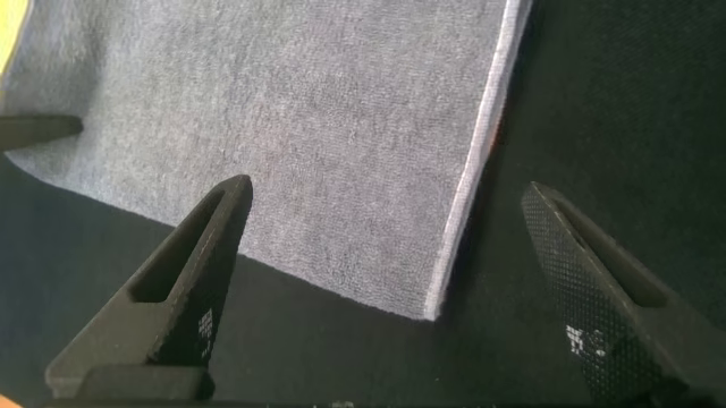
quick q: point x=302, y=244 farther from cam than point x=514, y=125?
yes
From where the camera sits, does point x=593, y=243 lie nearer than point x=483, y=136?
yes
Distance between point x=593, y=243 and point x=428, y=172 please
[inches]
approximately 4.0 in
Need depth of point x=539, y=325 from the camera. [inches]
approximately 6.8 in
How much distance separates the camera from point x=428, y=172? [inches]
approximately 7.4 in
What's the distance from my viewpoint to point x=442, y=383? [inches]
approximately 7.5 in
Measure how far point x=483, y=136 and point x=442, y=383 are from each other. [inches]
approximately 5.0 in
